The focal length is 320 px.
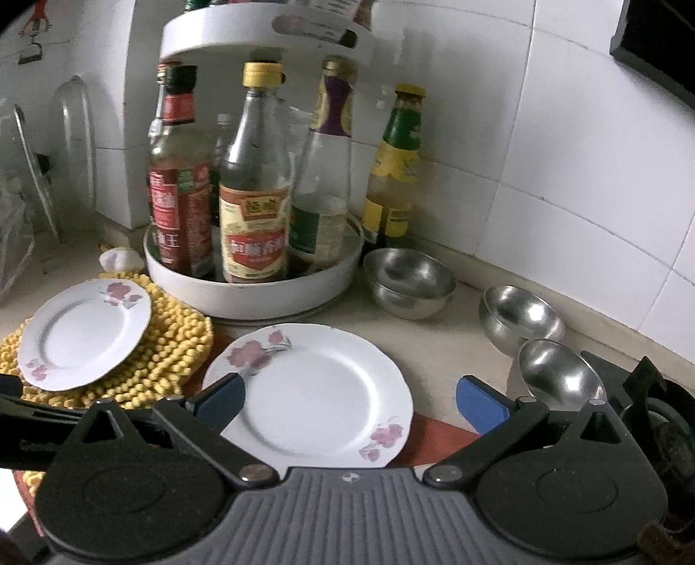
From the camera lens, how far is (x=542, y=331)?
1.128 ft

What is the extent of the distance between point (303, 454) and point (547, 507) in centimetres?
20.6

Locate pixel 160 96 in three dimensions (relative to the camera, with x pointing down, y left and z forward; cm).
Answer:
(-22.4, 20.8, 25.5)

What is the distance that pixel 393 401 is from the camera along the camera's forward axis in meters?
0.27

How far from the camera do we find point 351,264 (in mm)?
371

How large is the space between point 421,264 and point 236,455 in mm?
369

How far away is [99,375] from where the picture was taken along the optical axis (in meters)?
0.21

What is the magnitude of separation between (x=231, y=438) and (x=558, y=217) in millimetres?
464

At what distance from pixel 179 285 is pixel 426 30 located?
1.497 feet

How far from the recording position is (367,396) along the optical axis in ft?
0.90

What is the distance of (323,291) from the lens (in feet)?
1.14

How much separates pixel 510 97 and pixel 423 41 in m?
0.14

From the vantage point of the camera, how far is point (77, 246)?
39.5cm

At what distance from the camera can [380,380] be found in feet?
0.93

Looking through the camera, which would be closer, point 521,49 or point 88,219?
point 521,49

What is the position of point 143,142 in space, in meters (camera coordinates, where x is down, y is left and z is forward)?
(-0.221, 0.289, 0.341)

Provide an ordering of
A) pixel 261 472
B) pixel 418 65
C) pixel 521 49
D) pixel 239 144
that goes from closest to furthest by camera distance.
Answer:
pixel 261 472 → pixel 239 144 → pixel 521 49 → pixel 418 65

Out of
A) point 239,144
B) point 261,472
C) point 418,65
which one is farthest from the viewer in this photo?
point 418,65

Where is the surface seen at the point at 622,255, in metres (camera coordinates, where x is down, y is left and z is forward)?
(-0.068, -0.392, 0.347)

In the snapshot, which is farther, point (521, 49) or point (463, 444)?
point (521, 49)

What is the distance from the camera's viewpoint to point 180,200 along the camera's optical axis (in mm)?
259

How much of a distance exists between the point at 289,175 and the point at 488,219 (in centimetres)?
29.9

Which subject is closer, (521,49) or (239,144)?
(239,144)
